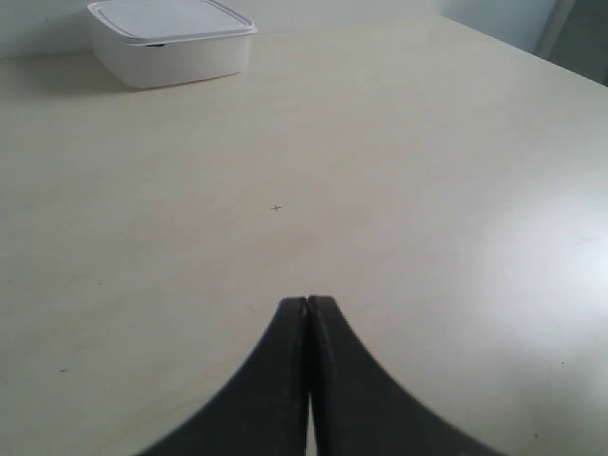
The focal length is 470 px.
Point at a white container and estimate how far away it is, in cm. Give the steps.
Pixel: (171, 40)
Edge pixels: (93, 44), (250, 44)
Span in the image = 250 - 93 = 157 px
Real span ~ 19.0 cm
Depth = focal length * real span / span in the image = 470 * 19.0 / 157 = 56.9 cm
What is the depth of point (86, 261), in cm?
34.0
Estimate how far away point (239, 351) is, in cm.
30.2
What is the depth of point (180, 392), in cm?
27.4
